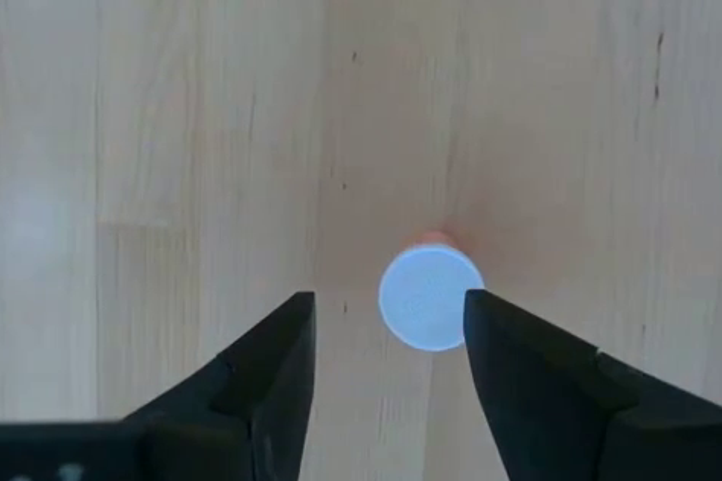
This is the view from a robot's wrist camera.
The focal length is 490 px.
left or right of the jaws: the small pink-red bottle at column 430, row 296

The answer is right.

